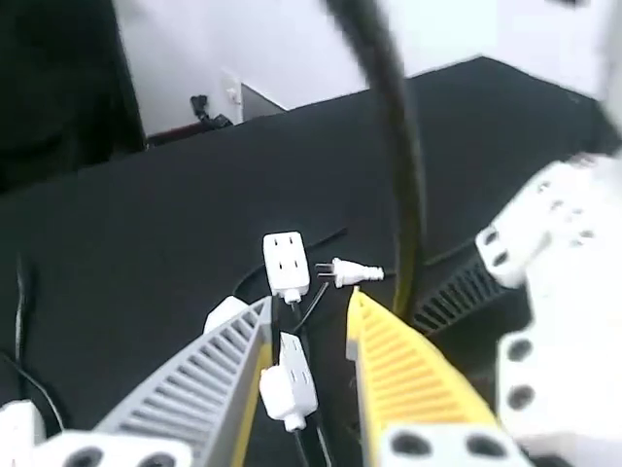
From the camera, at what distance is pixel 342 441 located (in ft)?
0.835

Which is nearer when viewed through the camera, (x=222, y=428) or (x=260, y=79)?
(x=222, y=428)

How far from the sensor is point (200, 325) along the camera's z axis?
0.312 metres

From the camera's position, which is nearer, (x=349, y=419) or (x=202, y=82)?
(x=349, y=419)

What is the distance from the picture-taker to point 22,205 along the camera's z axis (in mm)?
403

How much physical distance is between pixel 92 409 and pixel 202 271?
119 mm

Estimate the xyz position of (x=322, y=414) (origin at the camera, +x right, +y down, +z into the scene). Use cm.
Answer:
(1.3, 11.2, 26.6)

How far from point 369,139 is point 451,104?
143 mm

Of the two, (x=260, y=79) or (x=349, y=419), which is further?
(x=260, y=79)

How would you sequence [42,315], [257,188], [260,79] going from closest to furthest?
[42,315] < [257,188] < [260,79]

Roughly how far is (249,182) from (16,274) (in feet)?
0.684

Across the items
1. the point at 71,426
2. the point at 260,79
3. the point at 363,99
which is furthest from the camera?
the point at 260,79

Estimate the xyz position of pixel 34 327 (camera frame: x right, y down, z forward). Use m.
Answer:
(-0.185, 0.069, 0.309)

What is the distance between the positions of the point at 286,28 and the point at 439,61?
1.368ft

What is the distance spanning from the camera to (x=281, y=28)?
3.499 feet

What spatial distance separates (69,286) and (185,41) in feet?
4.248

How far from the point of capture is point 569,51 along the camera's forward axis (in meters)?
0.625

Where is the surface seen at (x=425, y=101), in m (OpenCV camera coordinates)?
(0.159, -0.162, 0.567)

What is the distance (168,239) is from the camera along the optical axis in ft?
1.223

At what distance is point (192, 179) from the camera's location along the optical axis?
17.13 inches

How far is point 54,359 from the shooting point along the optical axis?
291 mm

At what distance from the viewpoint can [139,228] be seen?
38.4cm

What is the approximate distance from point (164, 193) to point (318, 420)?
0.257 meters
